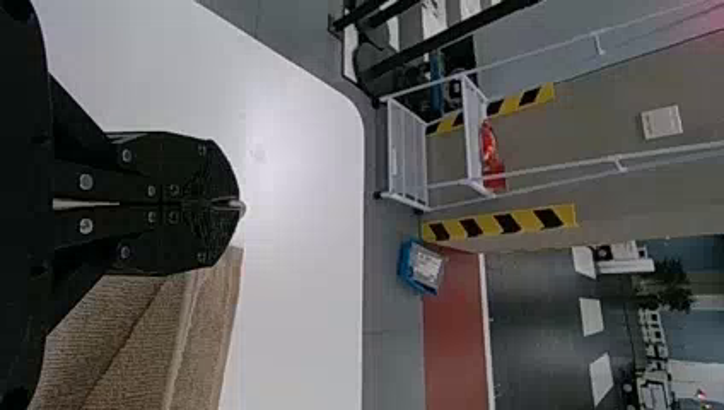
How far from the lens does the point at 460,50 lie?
2.35m

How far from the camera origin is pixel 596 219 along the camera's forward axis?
1.61m

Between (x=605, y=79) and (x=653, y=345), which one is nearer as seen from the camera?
(x=605, y=79)

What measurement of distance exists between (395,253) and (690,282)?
13471 mm

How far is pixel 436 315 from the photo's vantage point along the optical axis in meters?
2.18

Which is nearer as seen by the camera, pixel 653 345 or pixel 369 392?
pixel 369 392

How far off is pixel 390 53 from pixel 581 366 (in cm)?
491.3

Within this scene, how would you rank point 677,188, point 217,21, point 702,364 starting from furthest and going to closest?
point 702,364, point 677,188, point 217,21

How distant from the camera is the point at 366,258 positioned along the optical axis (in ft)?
5.71

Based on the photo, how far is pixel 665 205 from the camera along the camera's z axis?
1.45 m

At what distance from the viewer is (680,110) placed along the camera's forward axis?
4.834ft

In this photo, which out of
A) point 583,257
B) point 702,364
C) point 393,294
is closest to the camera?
point 393,294

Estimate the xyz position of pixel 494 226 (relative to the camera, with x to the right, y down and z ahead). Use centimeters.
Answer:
(67.2, 11.7, 187.8)

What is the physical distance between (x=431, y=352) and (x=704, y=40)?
188.9 centimetres

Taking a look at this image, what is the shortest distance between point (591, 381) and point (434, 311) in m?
4.54

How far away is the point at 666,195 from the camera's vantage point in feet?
4.71

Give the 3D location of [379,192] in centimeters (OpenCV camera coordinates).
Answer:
(8.8, -5.5, 183.7)

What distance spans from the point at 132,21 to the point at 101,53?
0.127 feet

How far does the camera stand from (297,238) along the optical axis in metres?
0.36

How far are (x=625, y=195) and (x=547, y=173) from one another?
32.2cm

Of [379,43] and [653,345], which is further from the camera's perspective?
[653,345]

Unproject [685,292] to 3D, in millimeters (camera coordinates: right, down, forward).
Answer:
(9771, 2709, 11061)

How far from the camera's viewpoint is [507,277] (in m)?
3.23
